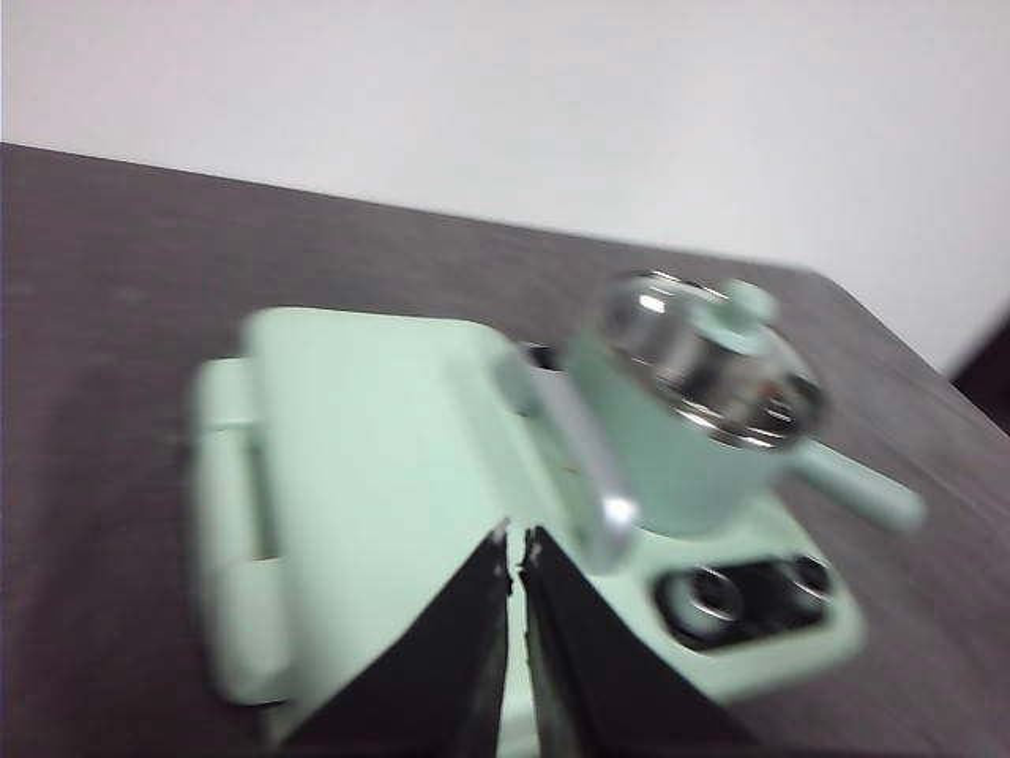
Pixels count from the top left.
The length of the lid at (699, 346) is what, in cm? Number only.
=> 15.0
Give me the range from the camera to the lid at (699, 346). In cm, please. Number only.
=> 42.2
